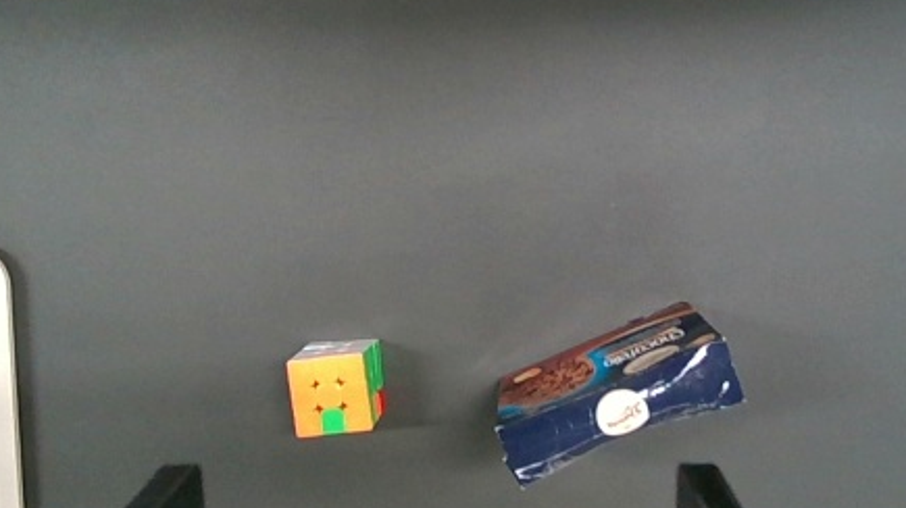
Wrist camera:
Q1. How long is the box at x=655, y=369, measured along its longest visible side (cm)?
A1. Roughly 15.7cm at its longest.

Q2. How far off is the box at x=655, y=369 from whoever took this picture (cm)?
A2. Maybe 53.3cm.

